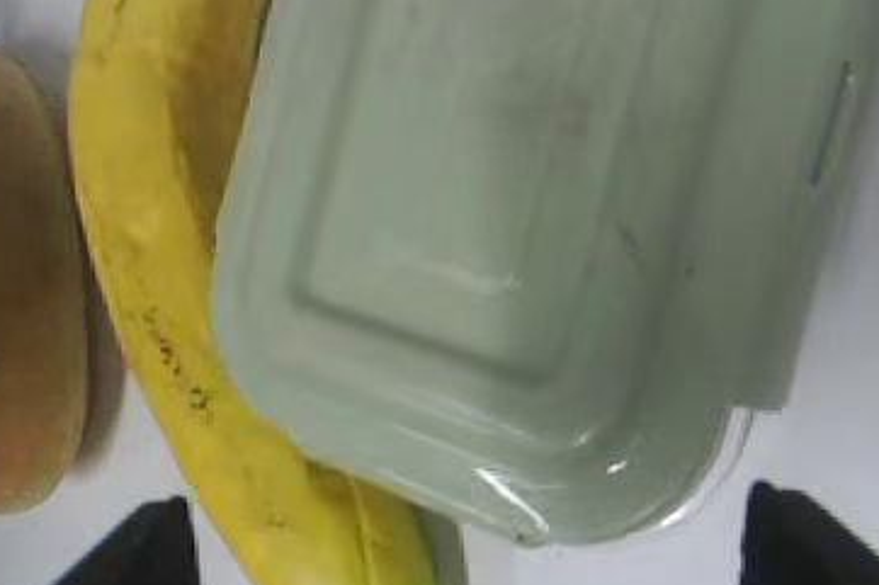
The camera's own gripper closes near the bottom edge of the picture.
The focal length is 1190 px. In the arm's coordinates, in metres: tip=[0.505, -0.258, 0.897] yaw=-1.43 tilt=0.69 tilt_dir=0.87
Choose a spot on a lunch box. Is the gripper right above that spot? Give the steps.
Lunch box: pixel (557, 151)
Spot straight below the gripper: (651, 523)
Error right in the image ≈ -0.012 m
Error up in the image ≈ 0.055 m
Image right, in the arm's axes = (cos(yaw), sin(yaw)) = (cos(-1.43), sin(-1.43)) = (0.140, -0.990)
Image up, in the arm's axes = (-sin(yaw), cos(yaw)) = (0.990, 0.140)
Move = error right * image right + error up * image up = -0.012 * (0.140, -0.990) + 0.055 * (0.990, 0.140) = (0.053, 0.020) m
Target = tip + move = (0.505, -0.258) + (0.053, 0.020) = (0.558, -0.238) m
Length of the move = sqrt(0.053^2 + 0.020^2) = 0.057 m
Lined up (within 0.02 m)? 0.057 >= 0.02, so no
